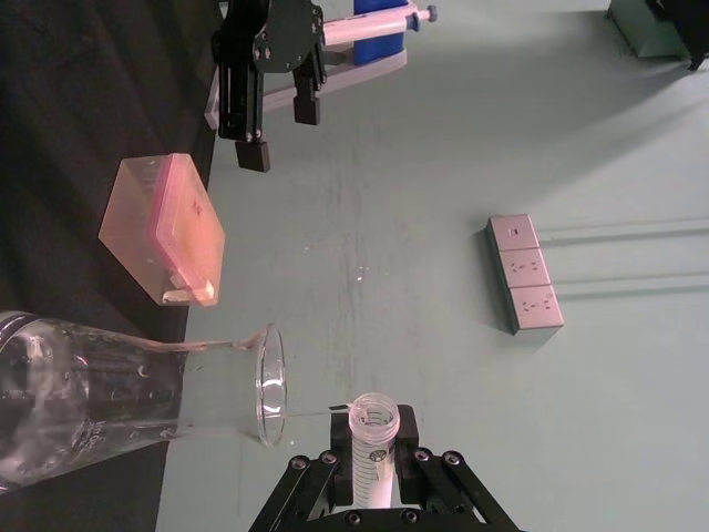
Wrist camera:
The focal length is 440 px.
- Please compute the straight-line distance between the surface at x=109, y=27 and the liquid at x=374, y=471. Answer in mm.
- Around 381 mm.
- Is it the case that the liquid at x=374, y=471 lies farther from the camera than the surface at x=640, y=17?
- No.
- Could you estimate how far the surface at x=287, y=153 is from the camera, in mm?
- It's 1043 mm away.
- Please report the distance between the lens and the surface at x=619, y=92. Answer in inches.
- Somewhere near 45.1 in.
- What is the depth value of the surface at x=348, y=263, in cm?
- Estimated at 89.6 cm.
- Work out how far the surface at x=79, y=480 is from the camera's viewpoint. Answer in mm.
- It's about 297 mm away.
